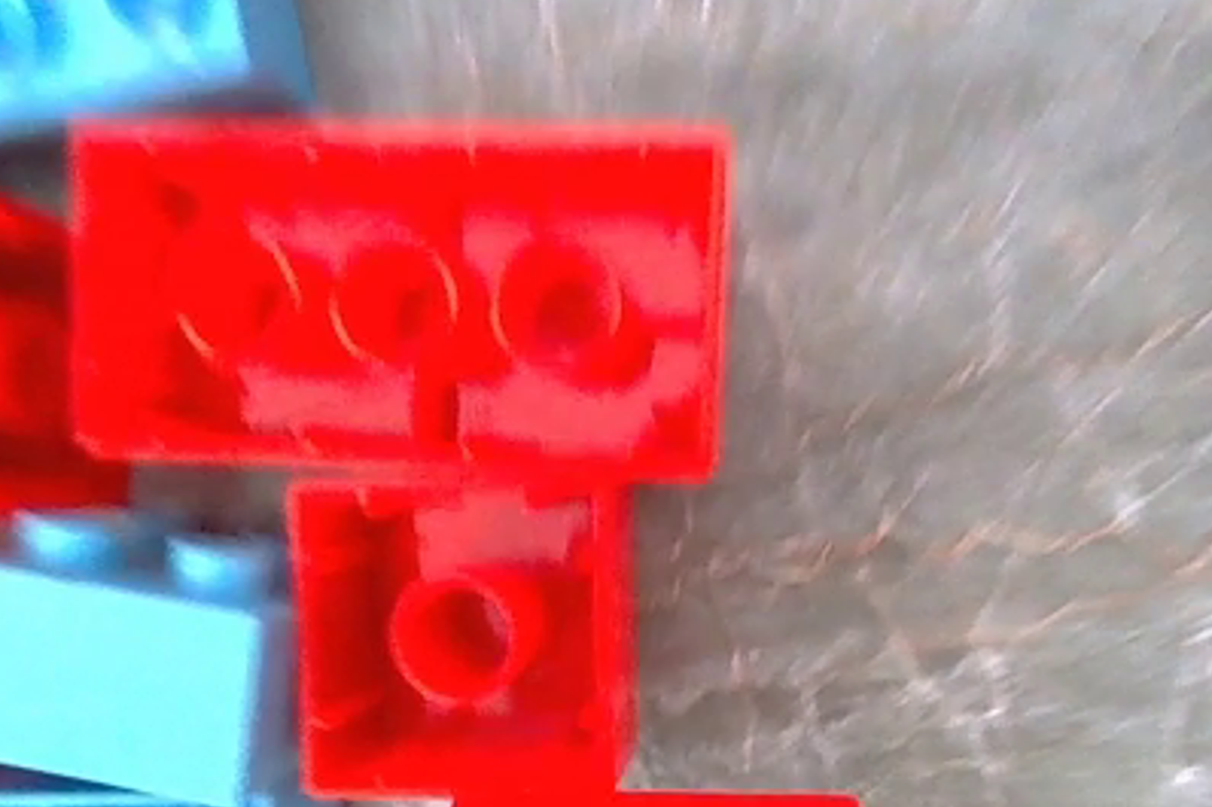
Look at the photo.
Query: Guess how far the red lego at [494, 299] is from the lens.
Result: About 0.114 metres.
Query: how long is the red lego at [494, 299]
Result: About 0.062 metres.
Query: Determine whether the red lego at [494, 299] is narrower than 0.01 metres.
Result: No.
